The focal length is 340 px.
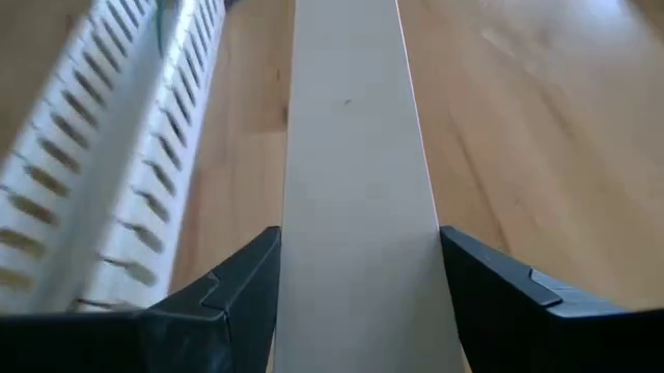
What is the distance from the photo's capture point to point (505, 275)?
0.072 metres

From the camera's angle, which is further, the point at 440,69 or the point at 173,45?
the point at 440,69

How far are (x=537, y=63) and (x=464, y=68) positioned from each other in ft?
0.173

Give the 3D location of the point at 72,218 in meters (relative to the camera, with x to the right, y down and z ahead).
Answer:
(-0.131, 0.015, 0.166)

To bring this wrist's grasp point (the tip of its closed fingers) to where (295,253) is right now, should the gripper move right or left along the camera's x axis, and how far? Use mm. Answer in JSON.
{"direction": "left", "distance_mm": 22}

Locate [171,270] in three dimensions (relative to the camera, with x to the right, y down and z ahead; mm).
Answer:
(-75, 39, 154)

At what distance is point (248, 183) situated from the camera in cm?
17.7

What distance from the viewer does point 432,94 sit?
0.691 ft

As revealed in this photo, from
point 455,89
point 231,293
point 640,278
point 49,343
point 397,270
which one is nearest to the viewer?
point 49,343

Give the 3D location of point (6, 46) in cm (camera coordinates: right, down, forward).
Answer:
(-22.1, -9.6, 22.6)

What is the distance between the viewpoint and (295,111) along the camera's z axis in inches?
5.13

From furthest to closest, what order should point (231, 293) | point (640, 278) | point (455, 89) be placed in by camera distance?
1. point (455, 89)
2. point (640, 278)
3. point (231, 293)

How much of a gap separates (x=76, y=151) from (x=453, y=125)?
216 mm

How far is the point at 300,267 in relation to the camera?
9.8 centimetres

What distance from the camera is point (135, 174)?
132 mm

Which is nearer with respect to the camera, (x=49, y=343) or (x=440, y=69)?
(x=49, y=343)

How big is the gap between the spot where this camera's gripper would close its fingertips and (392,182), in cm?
2.3

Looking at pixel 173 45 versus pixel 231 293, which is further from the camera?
pixel 173 45

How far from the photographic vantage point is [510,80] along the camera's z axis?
0.219 meters

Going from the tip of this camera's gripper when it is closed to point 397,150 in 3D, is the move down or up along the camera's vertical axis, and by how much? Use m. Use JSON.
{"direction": "up", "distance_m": 0.032}

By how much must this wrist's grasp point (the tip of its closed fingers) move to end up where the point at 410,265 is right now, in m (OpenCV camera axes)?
(0.012, 0.004, -0.011)

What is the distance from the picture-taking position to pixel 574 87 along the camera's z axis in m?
0.217

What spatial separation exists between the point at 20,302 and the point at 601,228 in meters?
0.277

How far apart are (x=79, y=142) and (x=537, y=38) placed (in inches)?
12.05

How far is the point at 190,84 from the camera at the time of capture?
18.1 centimetres

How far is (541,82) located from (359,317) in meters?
0.209

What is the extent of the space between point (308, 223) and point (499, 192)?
120 mm
